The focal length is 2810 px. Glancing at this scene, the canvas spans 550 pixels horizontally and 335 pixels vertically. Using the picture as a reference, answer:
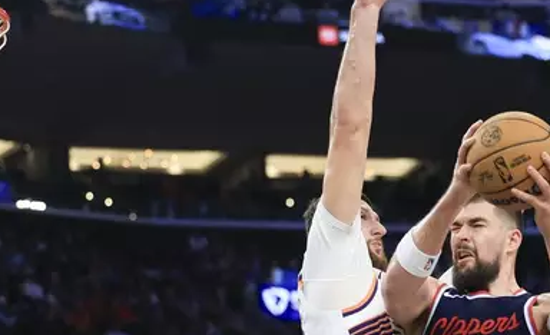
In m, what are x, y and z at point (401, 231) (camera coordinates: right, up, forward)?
(1.79, -0.90, 39.60)

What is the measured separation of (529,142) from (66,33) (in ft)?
82.5

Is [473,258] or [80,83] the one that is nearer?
[473,258]

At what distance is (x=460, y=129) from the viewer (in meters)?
40.7

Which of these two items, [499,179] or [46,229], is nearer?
[499,179]

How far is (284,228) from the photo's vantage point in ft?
132

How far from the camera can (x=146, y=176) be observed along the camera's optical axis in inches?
1607

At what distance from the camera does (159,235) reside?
130 ft

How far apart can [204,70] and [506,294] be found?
27103 mm

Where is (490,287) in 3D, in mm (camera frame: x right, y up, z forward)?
(685, -380, 8927)

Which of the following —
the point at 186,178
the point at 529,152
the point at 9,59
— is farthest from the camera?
the point at 186,178

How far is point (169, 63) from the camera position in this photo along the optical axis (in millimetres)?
35217

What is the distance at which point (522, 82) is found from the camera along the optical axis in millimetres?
37874

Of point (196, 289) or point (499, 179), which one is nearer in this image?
point (499, 179)

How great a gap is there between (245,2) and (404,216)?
21.6 feet

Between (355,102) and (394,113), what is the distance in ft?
103

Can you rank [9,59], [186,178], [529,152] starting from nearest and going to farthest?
1. [529,152]
2. [9,59]
3. [186,178]

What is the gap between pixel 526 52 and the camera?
122 ft

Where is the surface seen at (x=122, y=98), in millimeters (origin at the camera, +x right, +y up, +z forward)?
(-1999, 910, 36880)

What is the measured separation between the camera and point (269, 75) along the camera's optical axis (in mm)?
36982

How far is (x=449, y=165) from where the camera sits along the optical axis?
136 feet

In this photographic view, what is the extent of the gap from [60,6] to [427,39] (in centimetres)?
621

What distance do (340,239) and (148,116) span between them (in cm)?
3006
